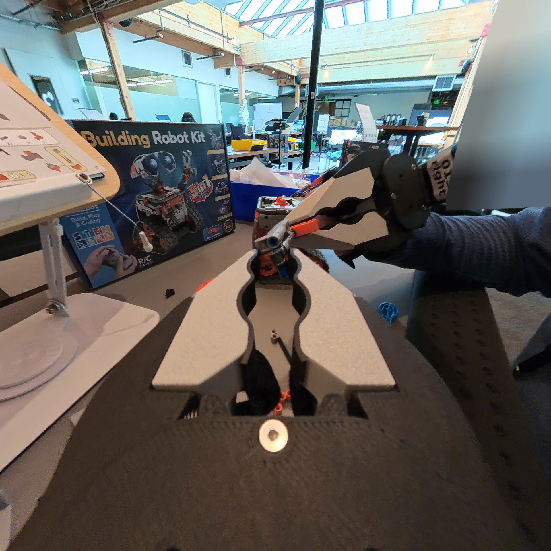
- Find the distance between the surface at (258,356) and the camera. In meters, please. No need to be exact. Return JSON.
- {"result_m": 0.3}
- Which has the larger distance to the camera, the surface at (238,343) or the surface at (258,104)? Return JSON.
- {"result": "surface at (258,104)"}
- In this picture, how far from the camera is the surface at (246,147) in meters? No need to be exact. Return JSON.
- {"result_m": 2.7}
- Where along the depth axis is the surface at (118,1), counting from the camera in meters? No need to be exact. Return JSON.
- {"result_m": 4.2}
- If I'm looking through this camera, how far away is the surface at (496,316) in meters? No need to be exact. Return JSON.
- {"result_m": 1.5}
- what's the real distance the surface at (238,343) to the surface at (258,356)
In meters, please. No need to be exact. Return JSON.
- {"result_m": 0.2}
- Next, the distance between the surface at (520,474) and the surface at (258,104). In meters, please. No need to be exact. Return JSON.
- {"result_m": 4.9}
